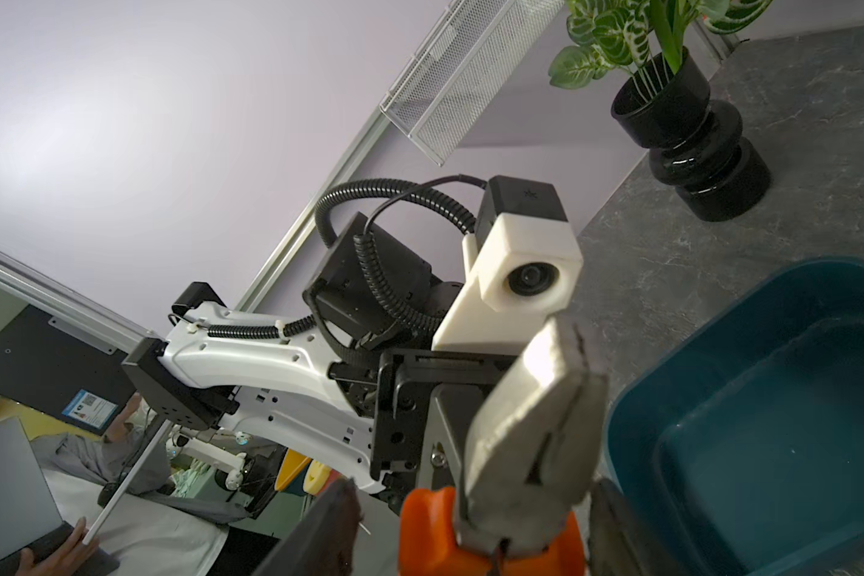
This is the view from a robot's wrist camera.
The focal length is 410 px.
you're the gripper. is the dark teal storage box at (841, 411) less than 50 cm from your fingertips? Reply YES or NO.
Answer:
YES
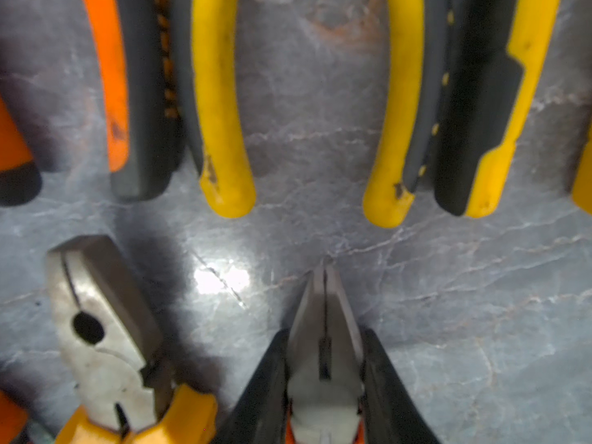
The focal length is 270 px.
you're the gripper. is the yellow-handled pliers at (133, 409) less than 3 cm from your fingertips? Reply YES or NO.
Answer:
NO
